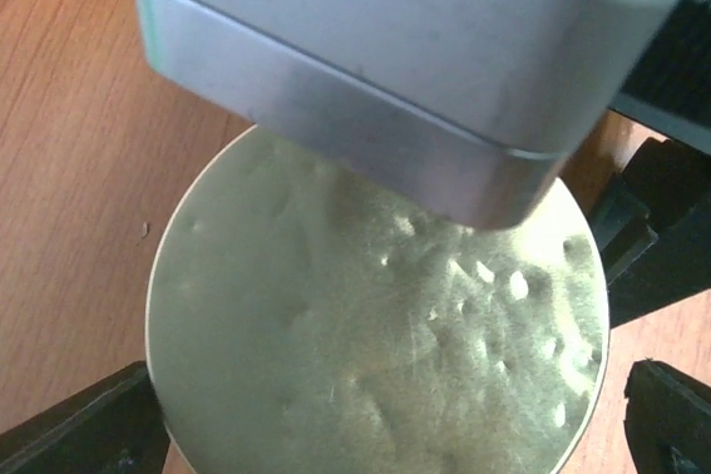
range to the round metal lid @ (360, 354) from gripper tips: 0.015 m
